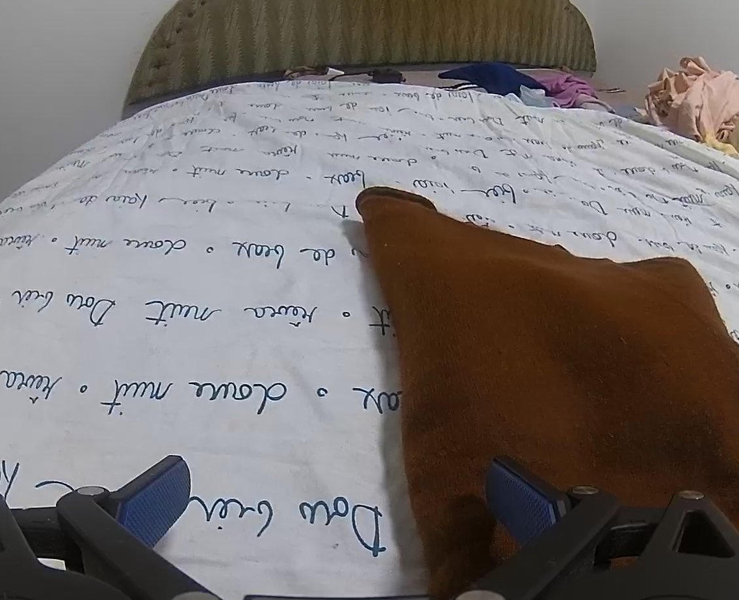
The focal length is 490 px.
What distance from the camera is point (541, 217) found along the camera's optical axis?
1.378 feet

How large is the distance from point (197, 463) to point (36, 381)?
112 millimetres

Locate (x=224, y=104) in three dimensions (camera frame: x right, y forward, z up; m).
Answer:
(-0.202, 0.634, 0.284)

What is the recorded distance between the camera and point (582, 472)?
16.6 cm

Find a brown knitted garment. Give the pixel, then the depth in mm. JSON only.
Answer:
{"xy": [552, 360], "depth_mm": 209}

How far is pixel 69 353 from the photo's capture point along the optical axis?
234 mm

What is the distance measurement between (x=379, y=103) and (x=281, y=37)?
2.297 ft

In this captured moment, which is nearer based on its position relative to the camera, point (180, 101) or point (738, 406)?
point (738, 406)

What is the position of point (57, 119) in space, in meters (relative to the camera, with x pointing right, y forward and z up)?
(-0.746, 0.950, 0.462)

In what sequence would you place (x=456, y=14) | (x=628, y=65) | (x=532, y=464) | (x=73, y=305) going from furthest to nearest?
(x=628, y=65), (x=456, y=14), (x=73, y=305), (x=532, y=464)

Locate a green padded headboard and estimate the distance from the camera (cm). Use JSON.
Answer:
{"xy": [363, 10], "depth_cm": 126.4}

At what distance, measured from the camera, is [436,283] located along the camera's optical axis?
0.253m

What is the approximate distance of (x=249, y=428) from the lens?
0.688 ft

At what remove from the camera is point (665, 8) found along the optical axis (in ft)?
5.446

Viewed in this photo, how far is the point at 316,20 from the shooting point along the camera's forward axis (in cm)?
119.8

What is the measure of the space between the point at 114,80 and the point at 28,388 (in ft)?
3.549

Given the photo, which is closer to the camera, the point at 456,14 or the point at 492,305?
the point at 492,305

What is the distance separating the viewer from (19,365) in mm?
221

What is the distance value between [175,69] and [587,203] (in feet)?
3.342
